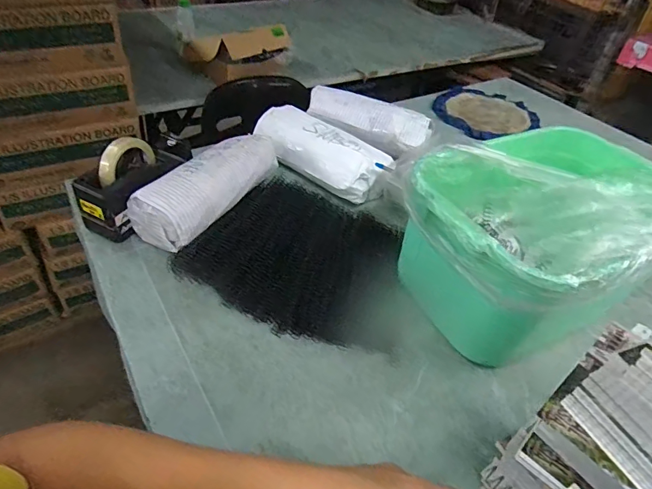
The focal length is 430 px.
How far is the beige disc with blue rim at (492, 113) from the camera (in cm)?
108.2
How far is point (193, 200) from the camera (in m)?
0.672
